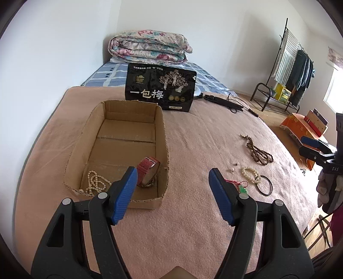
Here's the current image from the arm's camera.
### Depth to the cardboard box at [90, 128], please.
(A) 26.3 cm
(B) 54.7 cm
A

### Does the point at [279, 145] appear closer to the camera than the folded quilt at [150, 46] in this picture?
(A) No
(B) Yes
B

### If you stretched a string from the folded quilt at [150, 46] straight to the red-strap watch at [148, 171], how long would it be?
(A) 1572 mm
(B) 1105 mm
B

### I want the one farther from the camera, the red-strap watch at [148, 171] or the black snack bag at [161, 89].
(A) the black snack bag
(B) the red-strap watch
A

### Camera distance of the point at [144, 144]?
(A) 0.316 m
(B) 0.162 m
A

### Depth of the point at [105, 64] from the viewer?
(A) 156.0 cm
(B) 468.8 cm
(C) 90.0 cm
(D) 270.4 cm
C

